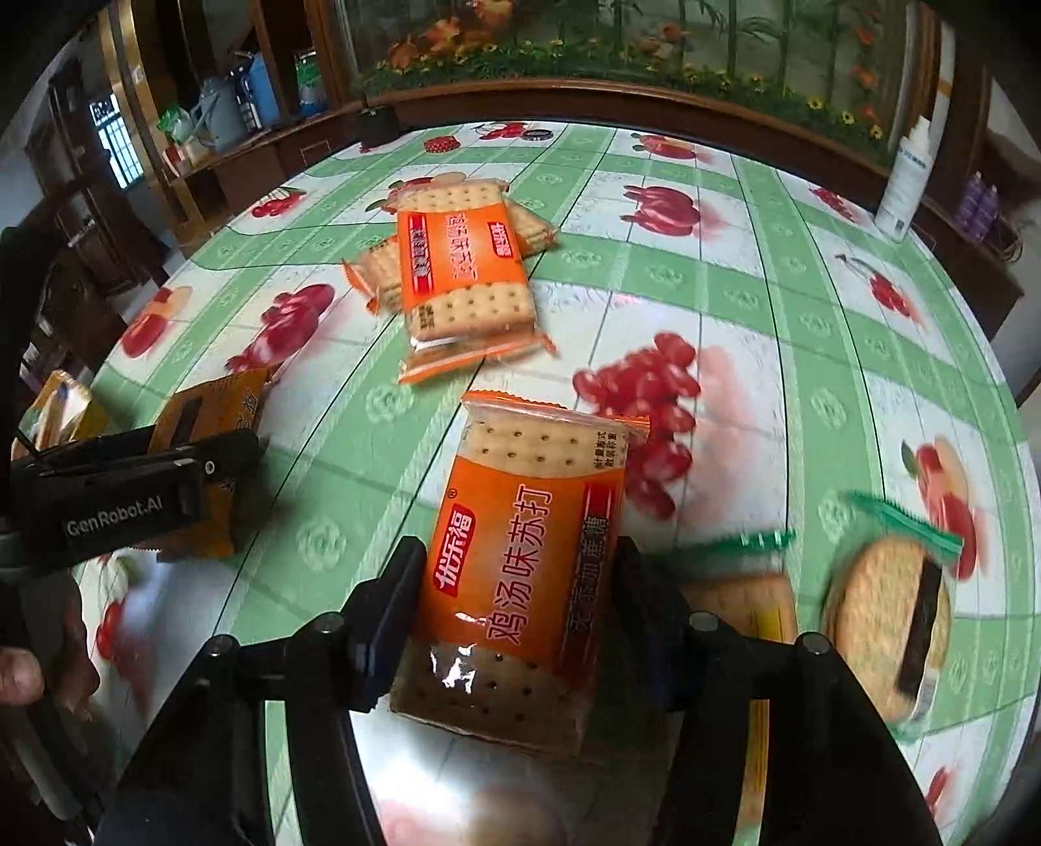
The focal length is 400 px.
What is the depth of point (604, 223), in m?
0.241
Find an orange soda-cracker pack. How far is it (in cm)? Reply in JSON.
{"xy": [500, 653], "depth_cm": 8.8}
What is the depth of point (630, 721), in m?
0.098
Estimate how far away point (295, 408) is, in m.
0.173
